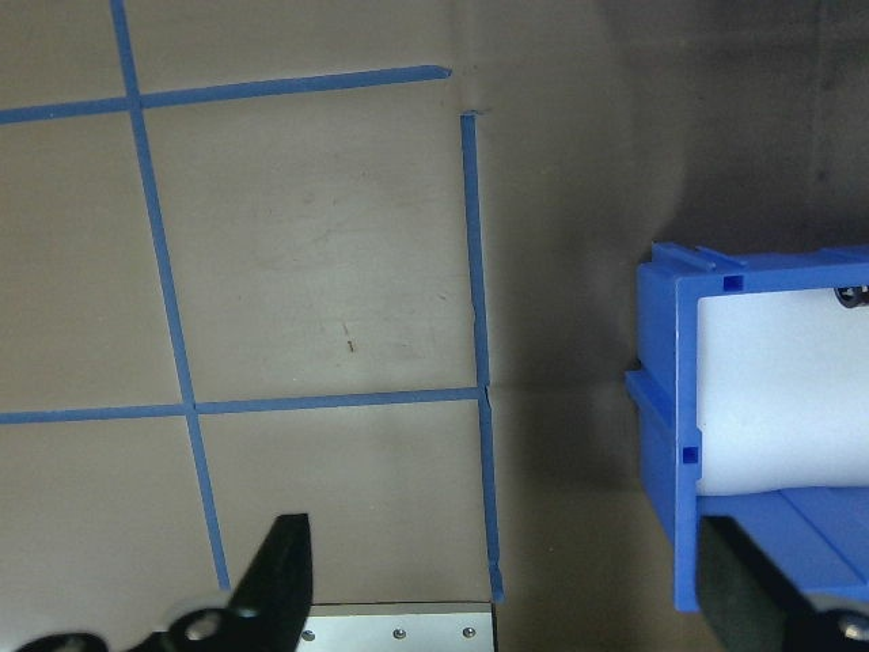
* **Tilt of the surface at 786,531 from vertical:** 1 deg
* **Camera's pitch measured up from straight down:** 15 deg
